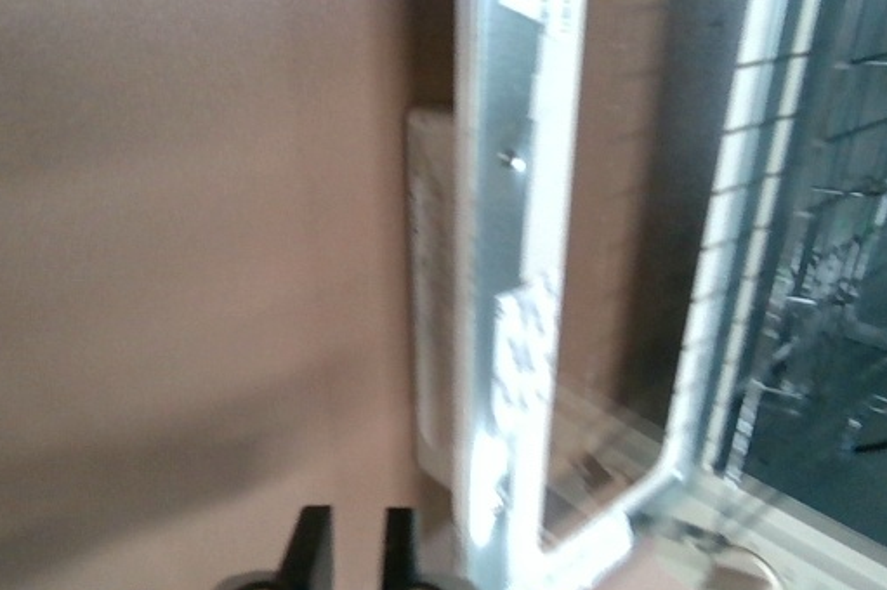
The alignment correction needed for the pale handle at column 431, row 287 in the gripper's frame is 1.5 cm right and 5.1 cm up.
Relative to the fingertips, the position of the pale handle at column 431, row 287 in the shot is higher.
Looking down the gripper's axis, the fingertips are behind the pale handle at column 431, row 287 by 7.0 cm.
